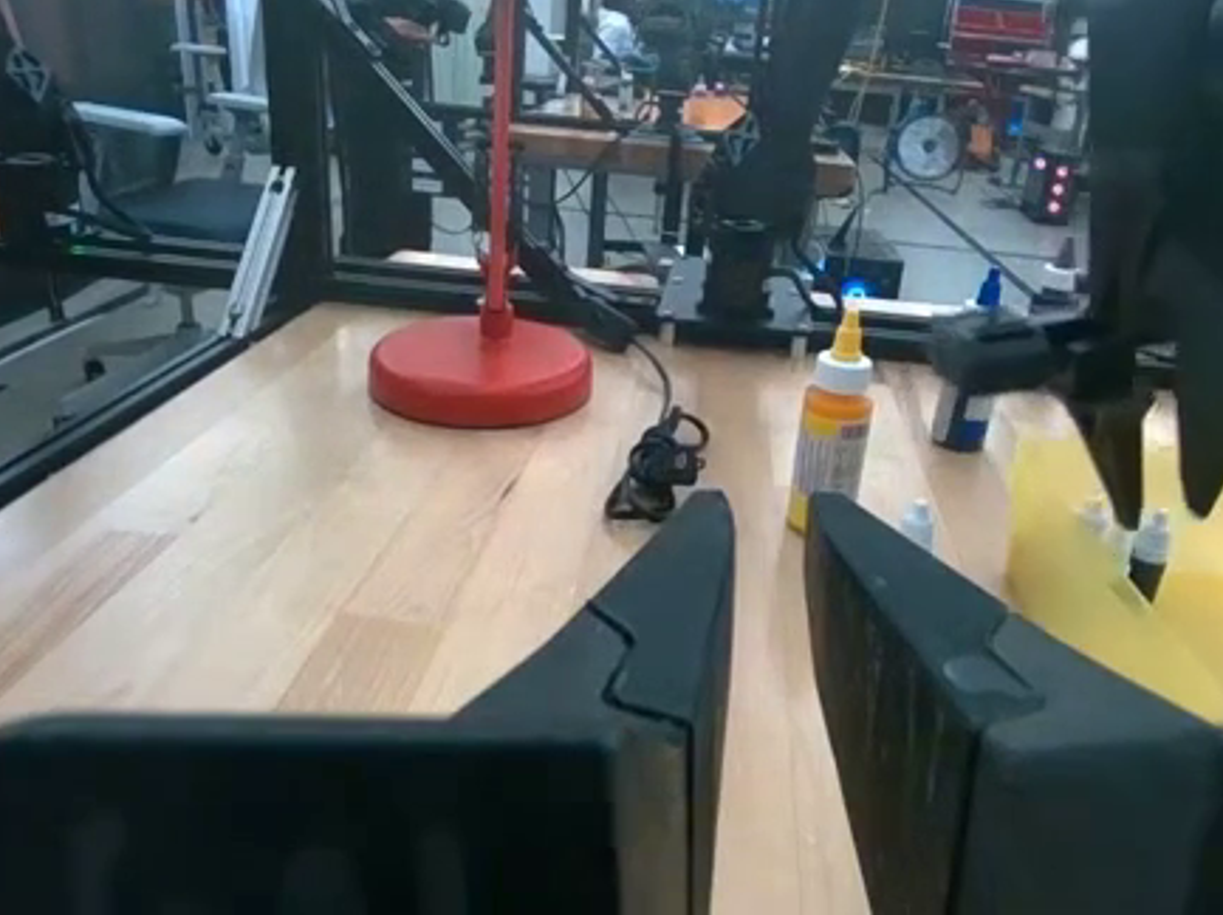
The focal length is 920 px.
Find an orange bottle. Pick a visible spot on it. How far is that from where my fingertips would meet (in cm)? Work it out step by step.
Where the fingertips would meet: pixel (773, 566), depth ≈ 10.9 cm
Orange bottle: pixel (837, 405), depth ≈ 45.0 cm
Ahead = object depth - fingertip depth = 45.0 - 10.9 = 34.1 cm
Right of the fingertips ≈ 6.5 cm
Down from the fingertips ≈ -2.1 cm
Distance = √(ahead² + right² + down²) = √(34.1² + 6.5² + (-2.1)²) = 34.8 cm
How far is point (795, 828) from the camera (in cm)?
30.6
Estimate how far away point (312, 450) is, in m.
0.54
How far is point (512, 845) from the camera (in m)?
0.04
